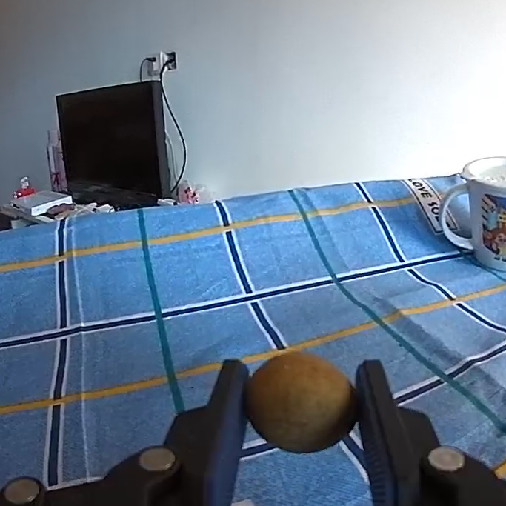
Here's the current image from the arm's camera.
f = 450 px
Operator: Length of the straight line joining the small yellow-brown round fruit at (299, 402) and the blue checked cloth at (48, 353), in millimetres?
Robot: 268
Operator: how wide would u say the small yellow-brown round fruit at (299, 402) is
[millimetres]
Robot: 26
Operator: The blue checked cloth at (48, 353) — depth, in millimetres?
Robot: 292
